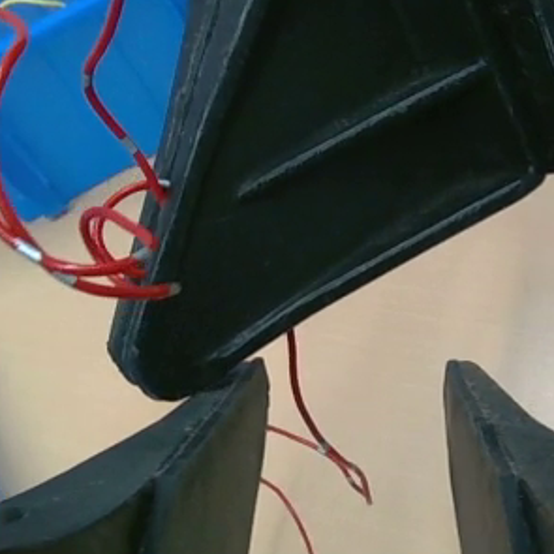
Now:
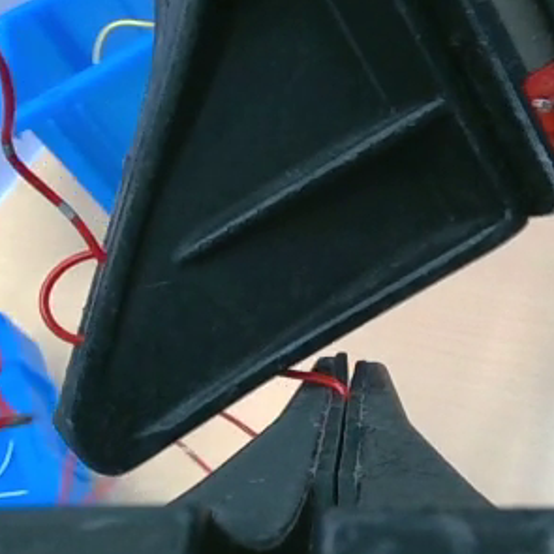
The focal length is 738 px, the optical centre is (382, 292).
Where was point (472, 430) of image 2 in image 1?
[403, 430]
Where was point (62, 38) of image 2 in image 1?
out of view
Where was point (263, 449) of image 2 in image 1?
on the gripper
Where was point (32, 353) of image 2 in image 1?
out of view
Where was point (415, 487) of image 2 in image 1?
on the gripper
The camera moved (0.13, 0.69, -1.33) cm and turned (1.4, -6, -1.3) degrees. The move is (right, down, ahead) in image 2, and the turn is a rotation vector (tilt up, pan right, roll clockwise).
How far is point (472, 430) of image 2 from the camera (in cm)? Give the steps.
Match in image 1: (403, 430)
Lens distortion: small
Corrected for the turn = (403, 430) rotated by (-1.4, 6, 1.3) degrees = (478, 451)
Disparity in y = 451 - 430 = 21 px
Pixels from centre = 451 - 292 = 159 px
Depth = (focal length · move down - pixels from centre · move ahead) / disparity = (738 · 0.69 - 159 · (-1.33)) / 21 = (509.22 - (-211.47)) / 21 = 720.69 / 21 = 34.3 cm
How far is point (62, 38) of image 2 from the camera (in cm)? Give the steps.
Match in image 1: out of view, so can't triangulate
Depth ≈ 53.1 cm
